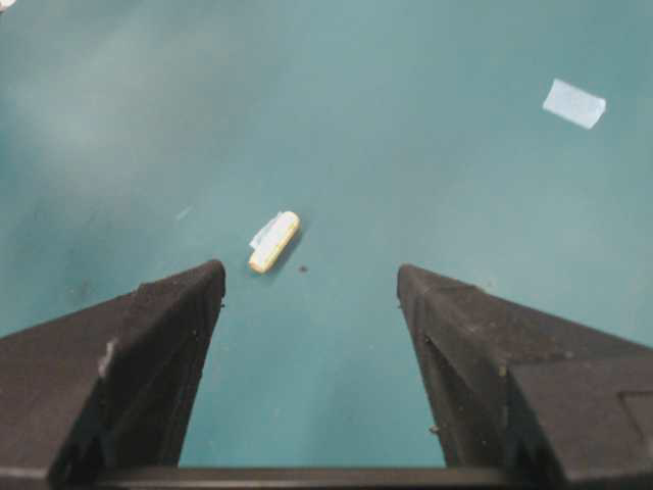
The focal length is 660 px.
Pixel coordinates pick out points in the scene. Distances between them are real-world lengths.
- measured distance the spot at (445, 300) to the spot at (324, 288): 13.5 cm
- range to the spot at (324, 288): 25.2 cm
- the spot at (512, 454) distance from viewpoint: 9.1 cm
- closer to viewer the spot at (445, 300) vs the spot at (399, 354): the spot at (445, 300)
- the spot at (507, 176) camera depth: 28.9 cm
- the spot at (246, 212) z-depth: 25.6 cm
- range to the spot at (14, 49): 26.1 cm
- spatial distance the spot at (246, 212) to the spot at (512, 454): 17.9 cm
